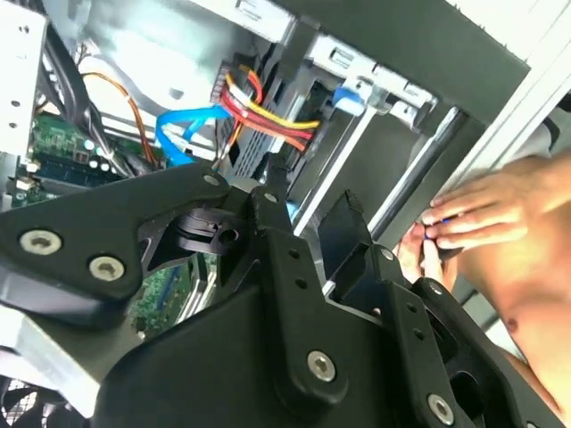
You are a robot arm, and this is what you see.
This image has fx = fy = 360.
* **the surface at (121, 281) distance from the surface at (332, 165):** 167 mm
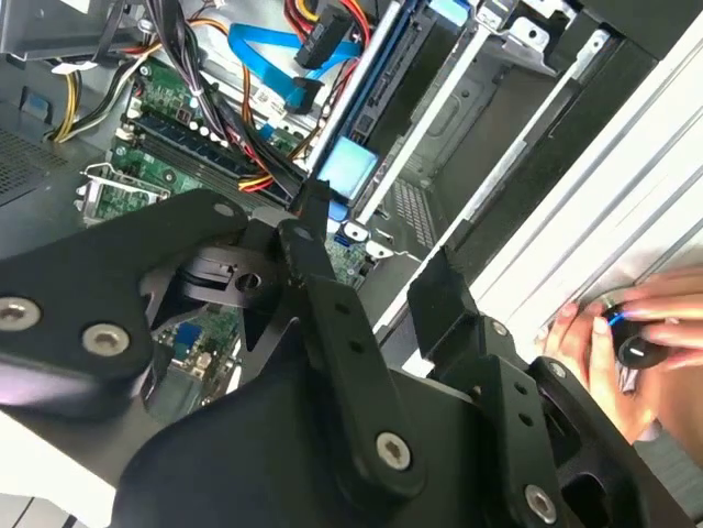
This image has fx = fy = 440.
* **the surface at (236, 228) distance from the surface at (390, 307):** 156 mm
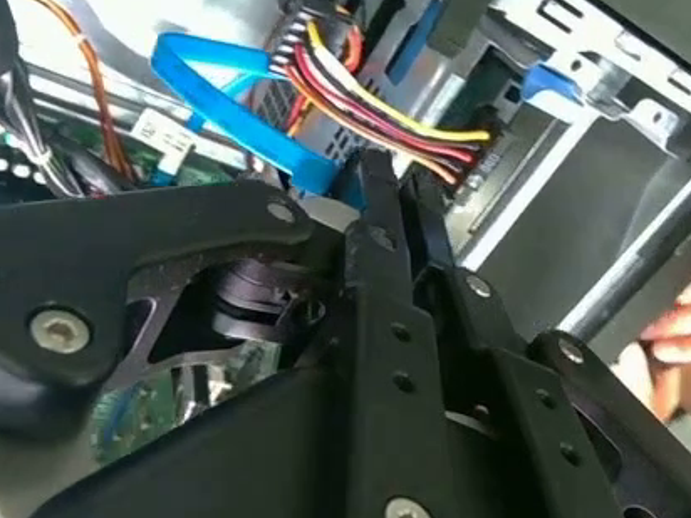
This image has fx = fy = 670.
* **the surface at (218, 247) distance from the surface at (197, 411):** 246 mm
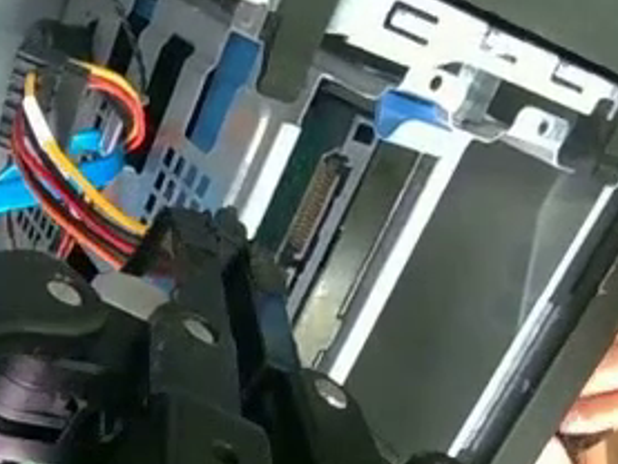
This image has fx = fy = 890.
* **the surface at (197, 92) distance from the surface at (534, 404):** 116 mm
